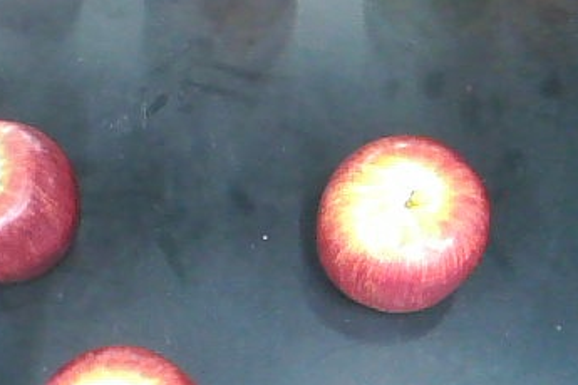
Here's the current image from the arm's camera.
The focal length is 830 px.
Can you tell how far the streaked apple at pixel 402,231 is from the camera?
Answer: Estimated at 36.7 centimeters.
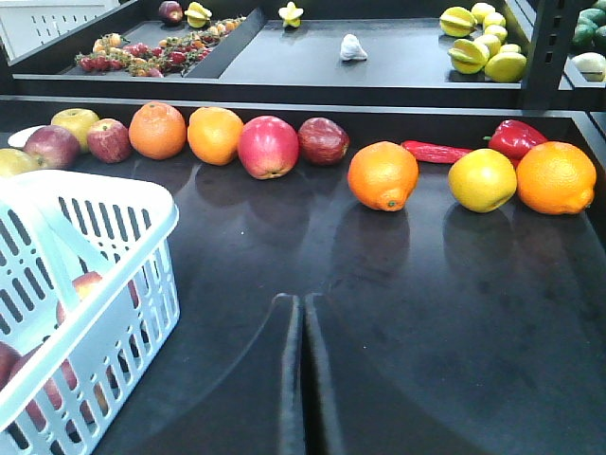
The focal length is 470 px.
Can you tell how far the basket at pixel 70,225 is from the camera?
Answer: Estimated at 49.2 centimeters.
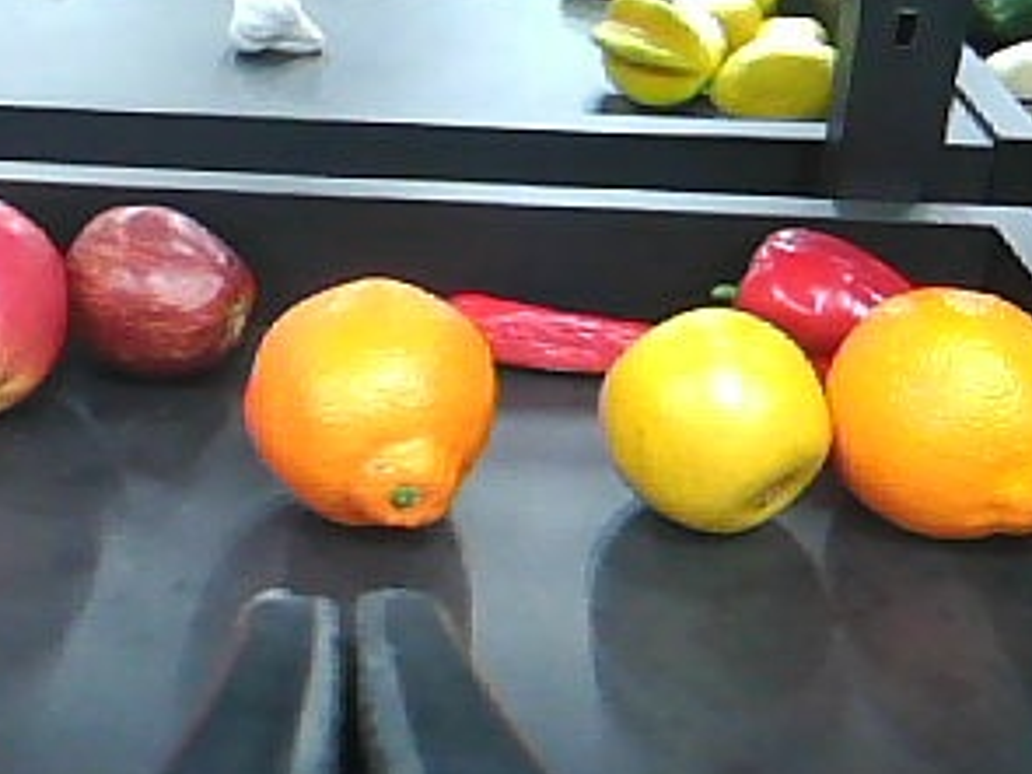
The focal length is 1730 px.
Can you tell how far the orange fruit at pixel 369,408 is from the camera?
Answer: Estimated at 60.6 centimeters.
